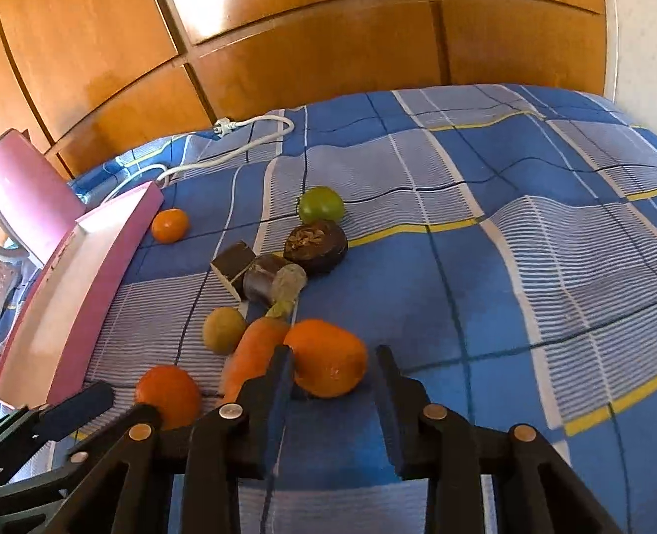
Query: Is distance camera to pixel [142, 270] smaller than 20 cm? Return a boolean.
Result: False
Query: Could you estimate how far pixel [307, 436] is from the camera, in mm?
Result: 127
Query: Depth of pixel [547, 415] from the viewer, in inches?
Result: 4.0
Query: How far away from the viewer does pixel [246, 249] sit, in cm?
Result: 19.1
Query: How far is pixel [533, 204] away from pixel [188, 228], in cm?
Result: 30.2
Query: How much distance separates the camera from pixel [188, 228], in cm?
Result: 28.2
